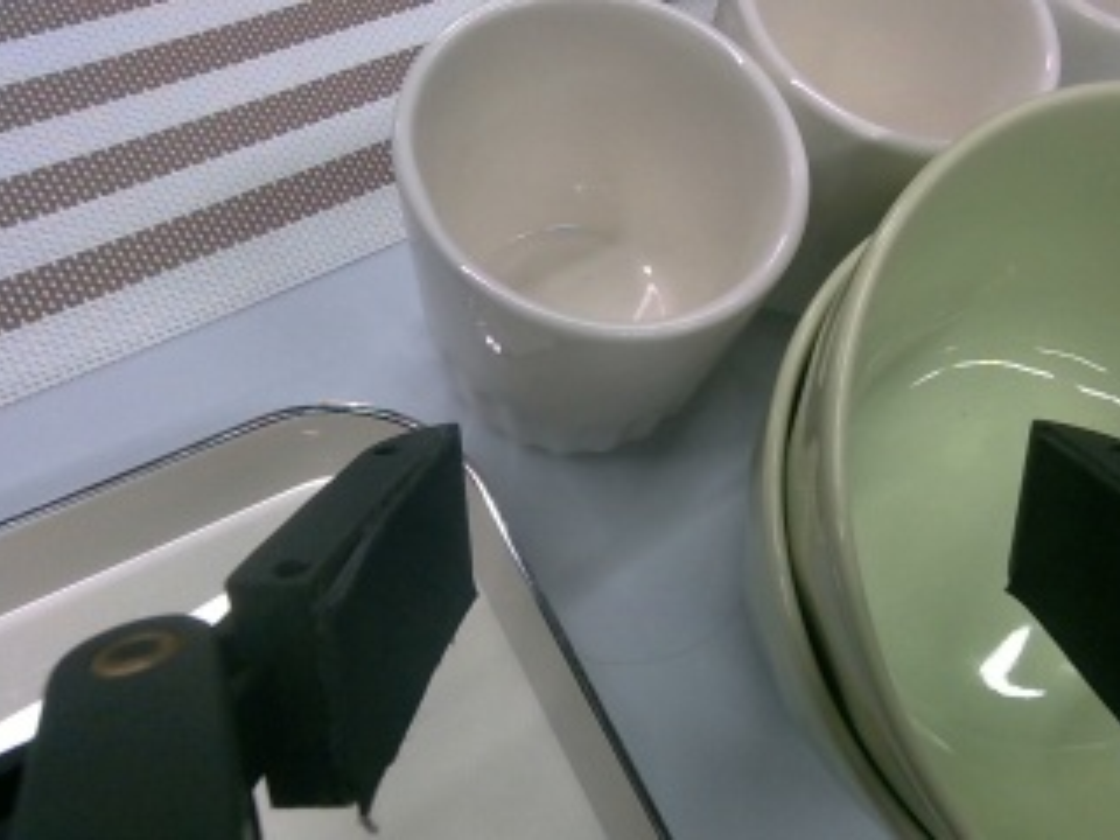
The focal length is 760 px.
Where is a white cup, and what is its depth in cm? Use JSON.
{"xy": [603, 166], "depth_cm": 15.6}
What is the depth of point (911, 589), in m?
0.143
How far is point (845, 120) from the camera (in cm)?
12.5
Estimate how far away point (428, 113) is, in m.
0.113
